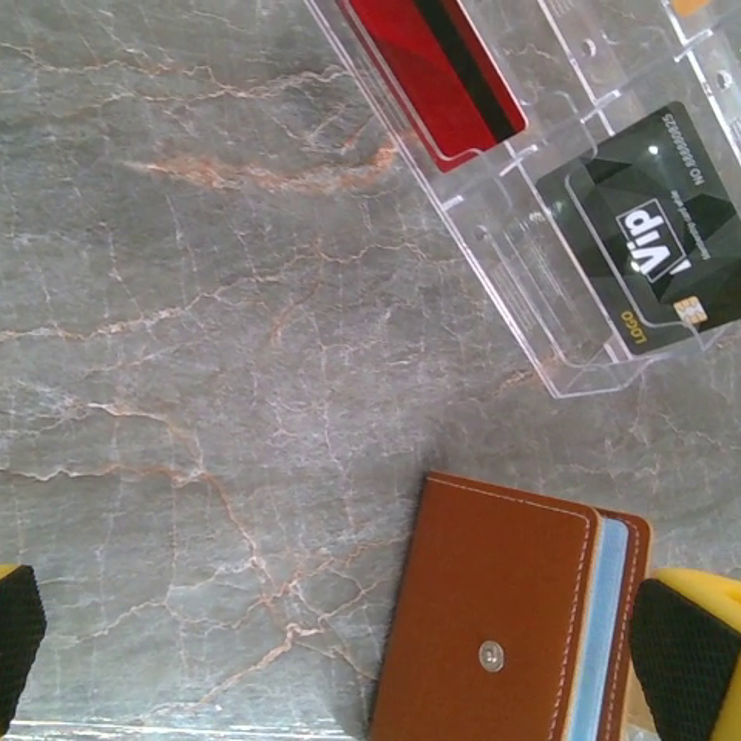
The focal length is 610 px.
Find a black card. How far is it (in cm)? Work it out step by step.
Location: (647, 216)
Edge pixels: (608, 141), (706, 330)
Size in pixels = √((706 − 608)² + (330 − 141)²) = 213 px
Real size ≈ 8.3 cm
Depth = focal length × real size ÷ size in pixels = 610 × 8.3 ÷ 213 = 23.8 cm
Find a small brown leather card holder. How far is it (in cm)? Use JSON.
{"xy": [510, 639], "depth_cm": 18.8}
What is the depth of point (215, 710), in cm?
20.0
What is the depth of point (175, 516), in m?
0.197
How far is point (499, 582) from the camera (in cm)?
19.5
